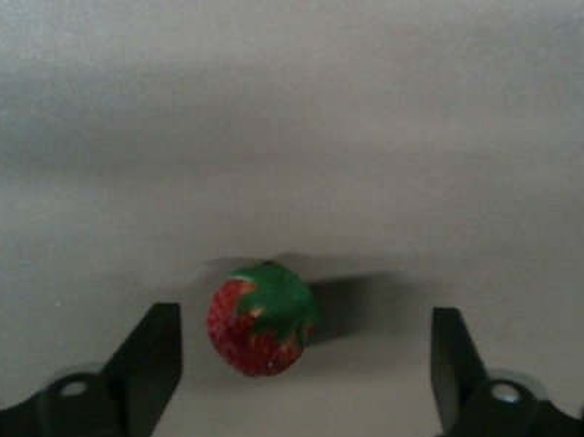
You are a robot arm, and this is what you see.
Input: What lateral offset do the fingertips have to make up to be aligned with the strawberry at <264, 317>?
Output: 11mm to the left
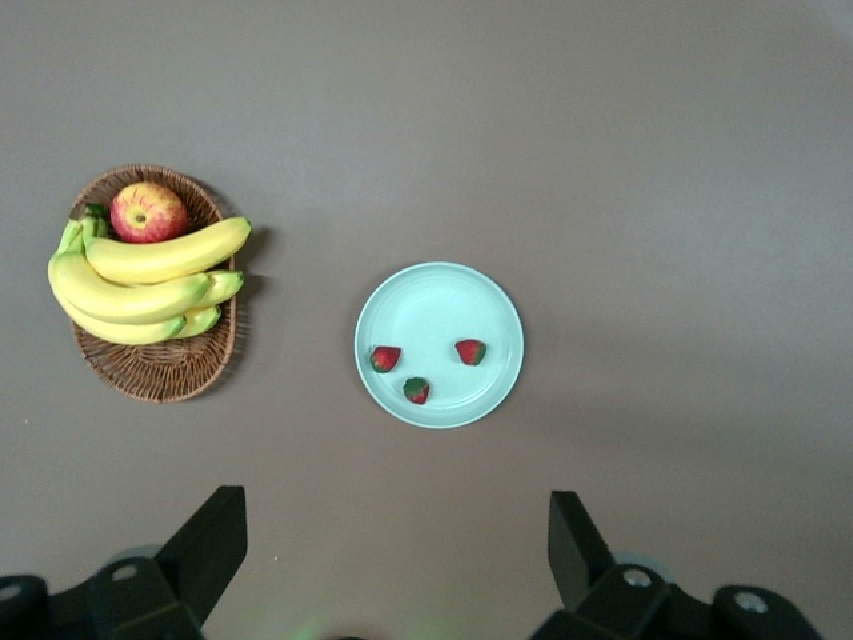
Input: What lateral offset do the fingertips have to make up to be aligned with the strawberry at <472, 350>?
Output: 58mm to the right
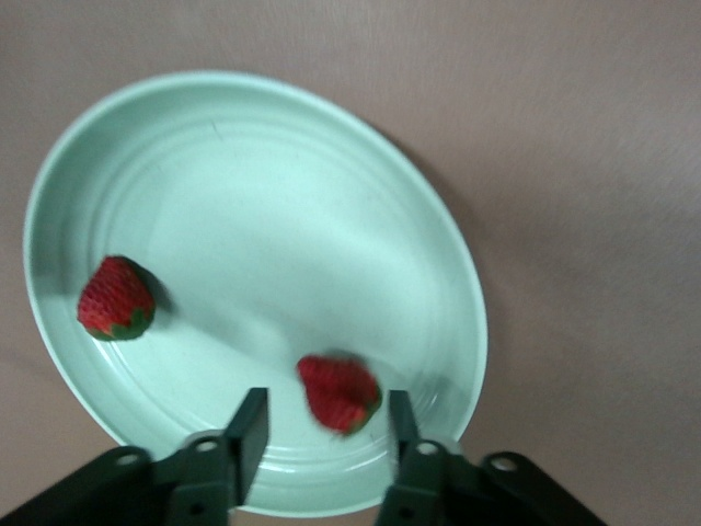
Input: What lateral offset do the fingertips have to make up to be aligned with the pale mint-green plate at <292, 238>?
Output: 15mm to the left
